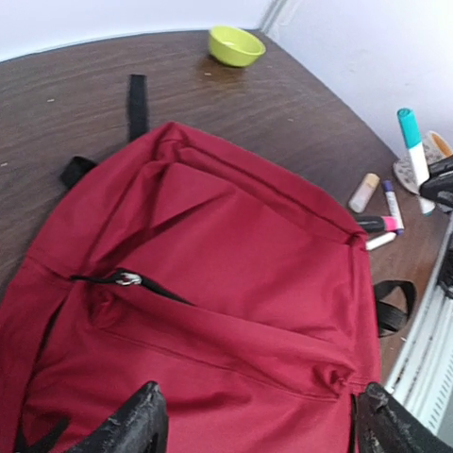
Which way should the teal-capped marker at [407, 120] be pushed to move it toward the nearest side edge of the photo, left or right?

right

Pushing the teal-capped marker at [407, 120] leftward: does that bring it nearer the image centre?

yes

